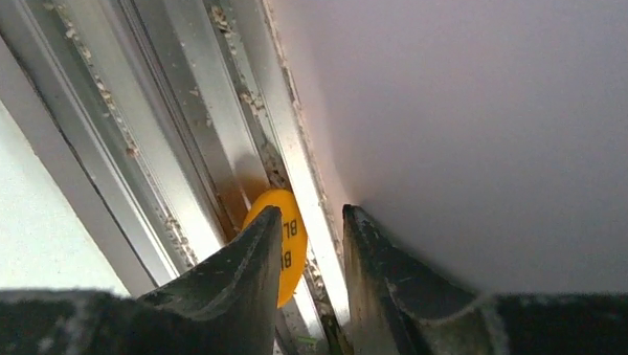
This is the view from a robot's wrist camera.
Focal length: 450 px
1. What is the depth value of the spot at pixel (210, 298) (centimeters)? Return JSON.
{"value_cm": 7.5}
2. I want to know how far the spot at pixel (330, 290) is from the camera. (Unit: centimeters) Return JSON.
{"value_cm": 22.6}
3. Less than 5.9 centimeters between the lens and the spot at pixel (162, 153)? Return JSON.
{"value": false}
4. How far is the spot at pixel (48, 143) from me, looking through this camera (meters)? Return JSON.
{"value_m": 0.119}
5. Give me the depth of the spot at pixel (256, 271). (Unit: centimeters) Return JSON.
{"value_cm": 9.2}
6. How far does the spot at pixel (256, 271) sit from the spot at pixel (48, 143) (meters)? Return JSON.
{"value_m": 0.071}
